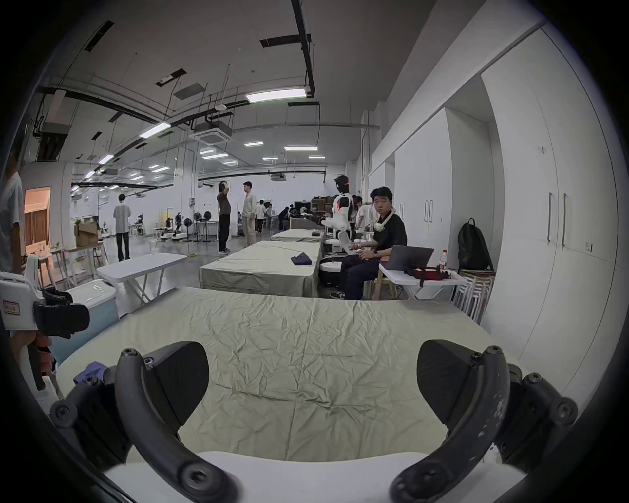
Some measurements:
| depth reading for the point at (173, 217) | 616.9 cm. |
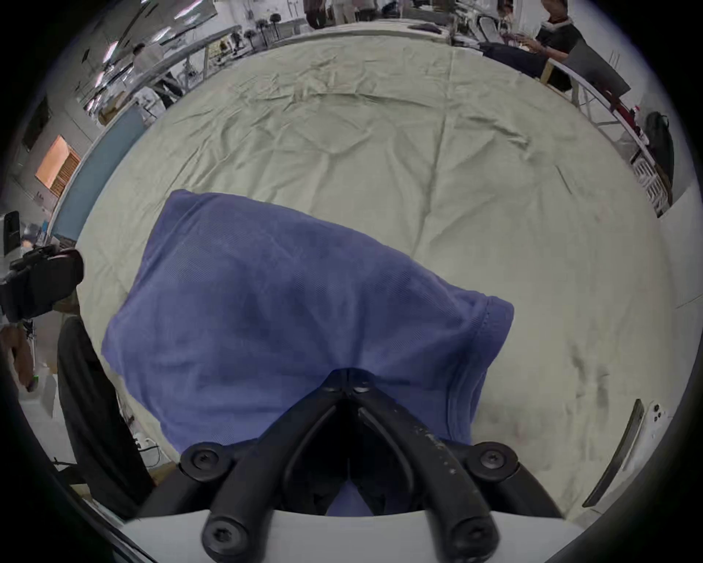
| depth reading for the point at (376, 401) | 7.1 cm. |
